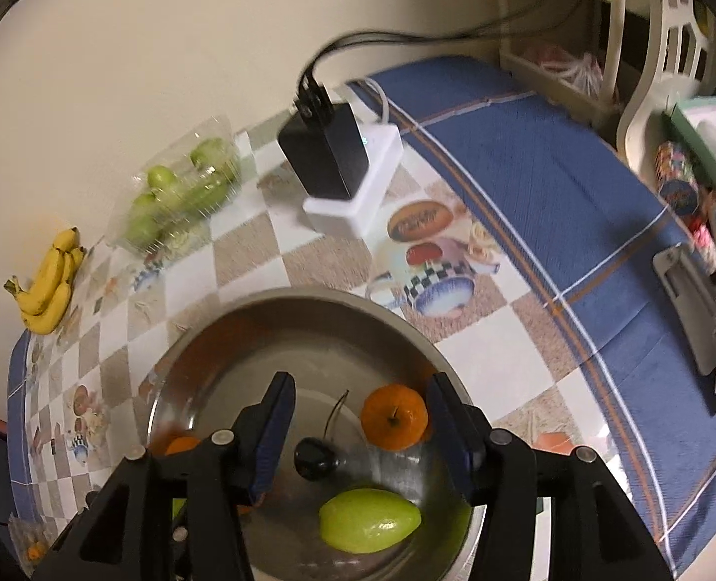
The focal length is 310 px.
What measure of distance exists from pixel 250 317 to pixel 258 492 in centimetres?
14.9

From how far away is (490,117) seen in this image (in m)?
0.273

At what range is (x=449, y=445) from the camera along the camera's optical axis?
8.1 centimetres

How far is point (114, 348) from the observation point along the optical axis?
10.18 inches

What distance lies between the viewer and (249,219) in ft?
0.923

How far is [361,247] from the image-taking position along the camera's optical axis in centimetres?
23.5

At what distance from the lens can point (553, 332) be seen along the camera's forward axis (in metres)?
0.168

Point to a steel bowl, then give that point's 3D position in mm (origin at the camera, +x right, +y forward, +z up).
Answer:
(241, 323), at (-81, 201, -22)

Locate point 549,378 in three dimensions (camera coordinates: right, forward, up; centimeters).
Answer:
(11.9, 15.7, -5.3)

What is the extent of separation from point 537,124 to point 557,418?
0.294 meters

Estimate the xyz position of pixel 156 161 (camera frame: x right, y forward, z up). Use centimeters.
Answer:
(-27.3, 32.1, 17.9)

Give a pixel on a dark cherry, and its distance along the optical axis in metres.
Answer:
(314,458), 0.154 metres

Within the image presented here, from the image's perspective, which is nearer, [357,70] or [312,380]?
[312,380]

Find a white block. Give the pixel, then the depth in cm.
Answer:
(383,168), 23.8 cm

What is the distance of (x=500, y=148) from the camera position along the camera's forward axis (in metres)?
0.248

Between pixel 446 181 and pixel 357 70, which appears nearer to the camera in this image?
pixel 446 181

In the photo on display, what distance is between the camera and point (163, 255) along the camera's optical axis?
29.7 cm

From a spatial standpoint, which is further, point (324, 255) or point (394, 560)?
point (324, 255)

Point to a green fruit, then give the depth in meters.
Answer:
(369, 520), 0.122 meters

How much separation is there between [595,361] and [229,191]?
362mm

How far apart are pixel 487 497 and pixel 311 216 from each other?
21.8 cm
